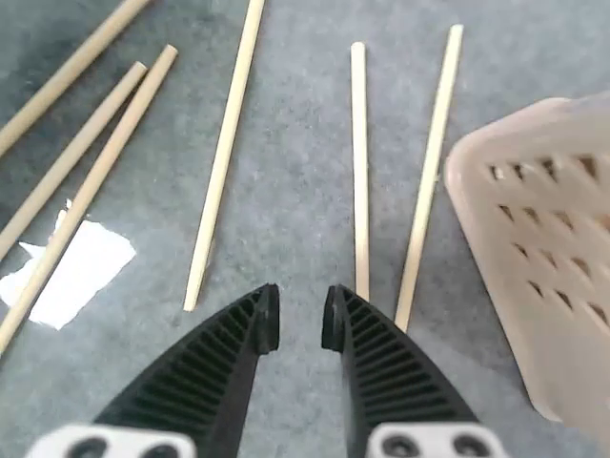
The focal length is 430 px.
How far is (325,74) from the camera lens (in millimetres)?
180

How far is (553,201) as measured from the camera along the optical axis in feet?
0.42

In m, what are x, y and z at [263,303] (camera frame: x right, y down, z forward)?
(-0.014, 0.021, 0.120)

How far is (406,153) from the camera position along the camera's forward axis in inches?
7.38

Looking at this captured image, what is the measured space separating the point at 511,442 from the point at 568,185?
0.14m

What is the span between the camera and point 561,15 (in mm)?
192

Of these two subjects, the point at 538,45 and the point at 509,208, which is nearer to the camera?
the point at 509,208

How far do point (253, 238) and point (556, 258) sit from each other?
0.370 feet

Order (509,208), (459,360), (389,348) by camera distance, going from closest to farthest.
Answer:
(389,348) < (509,208) < (459,360)

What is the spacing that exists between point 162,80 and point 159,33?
0.02 meters

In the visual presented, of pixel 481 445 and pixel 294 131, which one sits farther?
pixel 294 131

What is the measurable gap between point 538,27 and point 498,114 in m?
0.04

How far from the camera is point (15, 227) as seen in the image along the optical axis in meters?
0.17

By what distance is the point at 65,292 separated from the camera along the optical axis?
6.85 inches

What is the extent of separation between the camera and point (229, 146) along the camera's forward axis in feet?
0.57

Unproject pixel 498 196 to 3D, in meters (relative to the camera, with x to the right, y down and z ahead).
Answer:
(0.068, -0.012, 0.158)

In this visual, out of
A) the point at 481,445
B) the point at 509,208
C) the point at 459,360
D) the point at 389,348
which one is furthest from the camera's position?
the point at 459,360

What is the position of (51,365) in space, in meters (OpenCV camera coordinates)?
(-0.107, 0.056, 0.176)

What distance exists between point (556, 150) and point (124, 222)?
0.511ft

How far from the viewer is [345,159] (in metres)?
0.18

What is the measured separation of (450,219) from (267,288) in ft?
0.33

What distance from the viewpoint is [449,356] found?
0.20m
